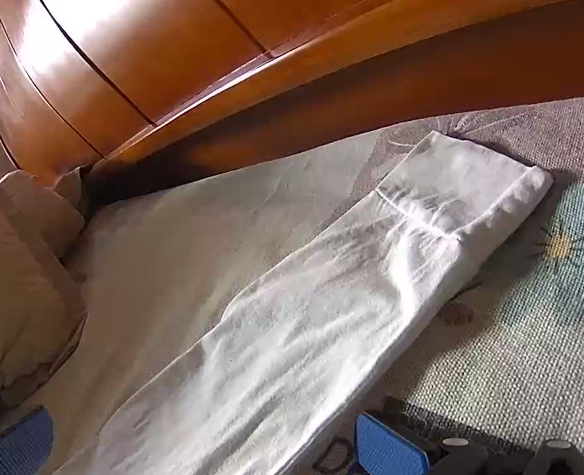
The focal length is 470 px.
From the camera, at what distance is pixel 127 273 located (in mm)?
445

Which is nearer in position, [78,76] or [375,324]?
[375,324]

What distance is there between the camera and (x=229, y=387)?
20.4cm

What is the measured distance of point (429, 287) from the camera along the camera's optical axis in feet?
0.51

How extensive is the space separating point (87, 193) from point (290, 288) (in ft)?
2.43

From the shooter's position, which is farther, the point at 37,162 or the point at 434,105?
the point at 37,162

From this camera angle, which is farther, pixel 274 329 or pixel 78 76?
pixel 78 76

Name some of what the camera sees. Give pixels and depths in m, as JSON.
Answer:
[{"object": "stretched sleeve", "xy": [285, 348], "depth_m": 0.198}]

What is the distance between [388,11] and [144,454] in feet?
0.82

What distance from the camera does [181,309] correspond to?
30.0cm

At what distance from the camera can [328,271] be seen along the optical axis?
21.5 cm

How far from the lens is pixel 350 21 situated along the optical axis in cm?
23.0

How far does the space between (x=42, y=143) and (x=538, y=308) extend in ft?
3.33

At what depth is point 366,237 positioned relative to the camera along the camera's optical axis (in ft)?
0.70

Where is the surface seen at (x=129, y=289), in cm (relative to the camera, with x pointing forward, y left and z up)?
(40.8, 14.6, -4.6)

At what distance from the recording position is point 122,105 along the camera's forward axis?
540 millimetres

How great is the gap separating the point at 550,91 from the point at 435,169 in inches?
2.97

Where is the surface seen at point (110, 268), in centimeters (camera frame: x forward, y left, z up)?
(50.4, 20.4, -3.2)
